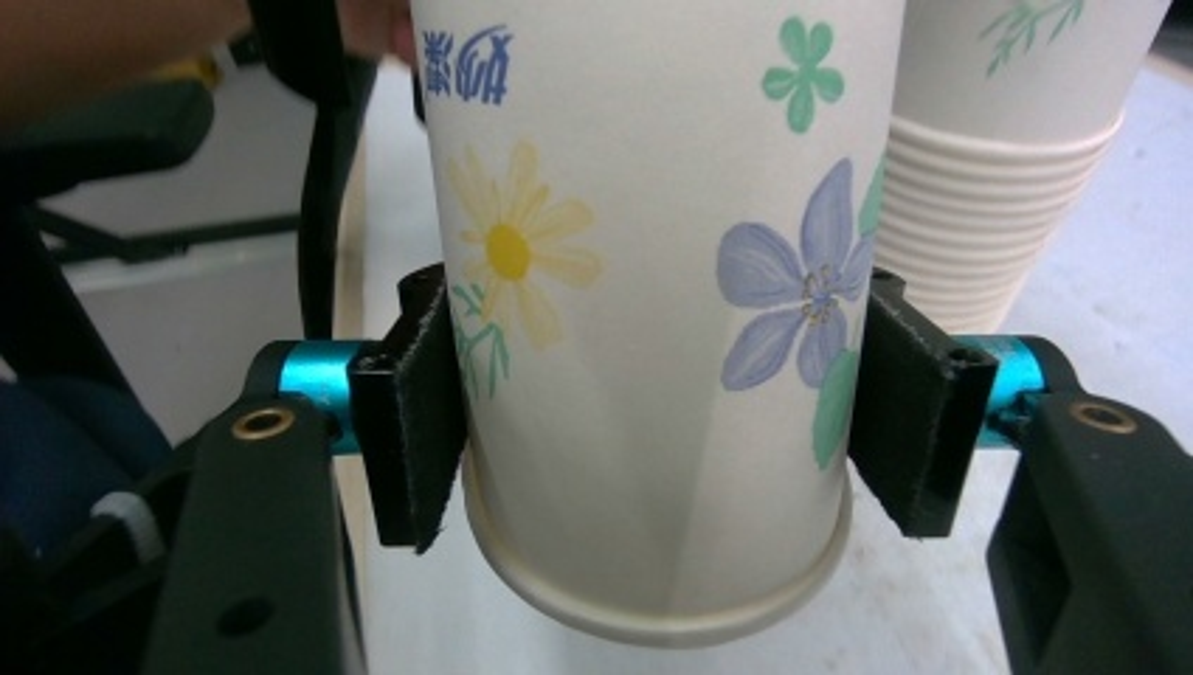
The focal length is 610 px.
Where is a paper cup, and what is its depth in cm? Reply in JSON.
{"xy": [659, 130], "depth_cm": 6.3}
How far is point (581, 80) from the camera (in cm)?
6.2
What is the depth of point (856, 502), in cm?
19.3
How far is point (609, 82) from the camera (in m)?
0.062
